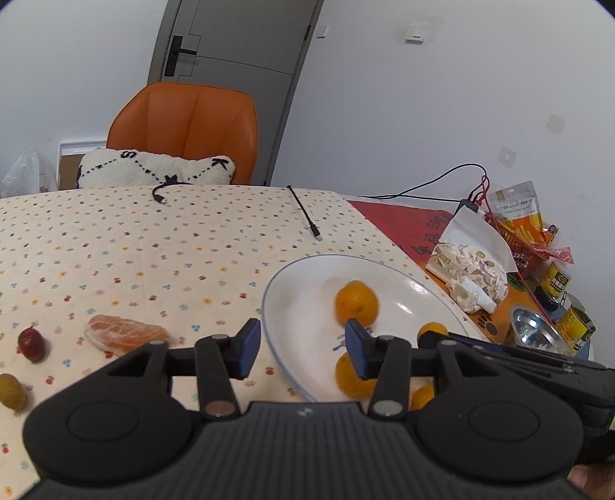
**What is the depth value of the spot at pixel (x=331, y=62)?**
126.2 cm.

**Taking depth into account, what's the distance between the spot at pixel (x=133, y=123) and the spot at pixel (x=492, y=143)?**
108.4 cm.

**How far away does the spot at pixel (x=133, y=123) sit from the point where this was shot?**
66.7 cm.

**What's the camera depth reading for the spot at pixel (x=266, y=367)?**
21.2 cm.

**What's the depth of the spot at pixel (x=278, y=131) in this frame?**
169.8 cm.

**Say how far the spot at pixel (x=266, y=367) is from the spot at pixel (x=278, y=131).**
173.4 cm.

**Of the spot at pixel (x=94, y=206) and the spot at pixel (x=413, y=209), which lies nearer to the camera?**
The spot at pixel (x=94, y=206).

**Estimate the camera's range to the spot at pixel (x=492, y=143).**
68.9 cm.

